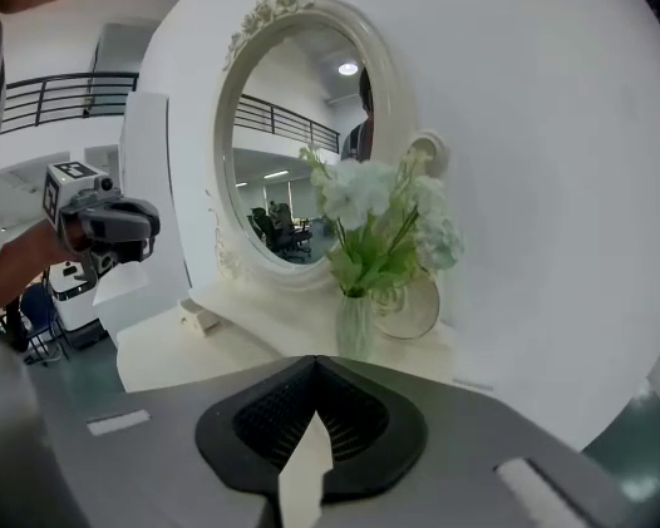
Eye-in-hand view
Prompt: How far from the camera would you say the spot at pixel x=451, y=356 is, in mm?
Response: Its depth is about 274 millimeters.

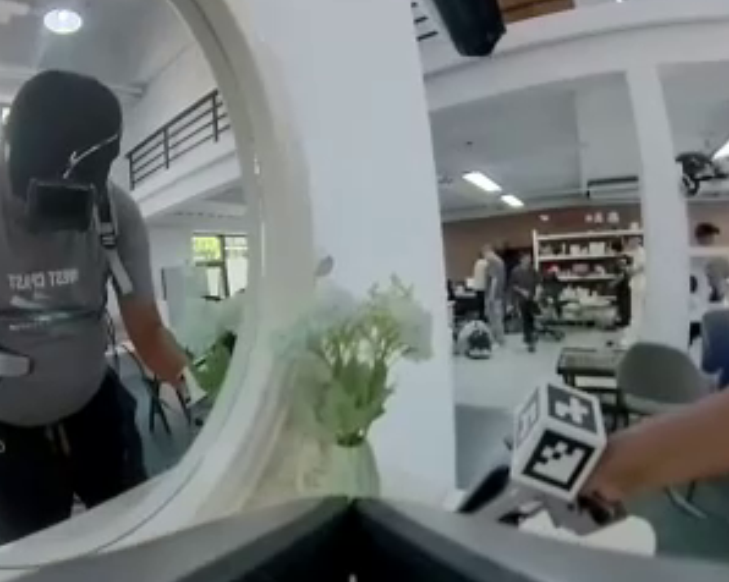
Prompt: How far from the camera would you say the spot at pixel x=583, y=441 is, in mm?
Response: Its depth is about 284 millimeters.

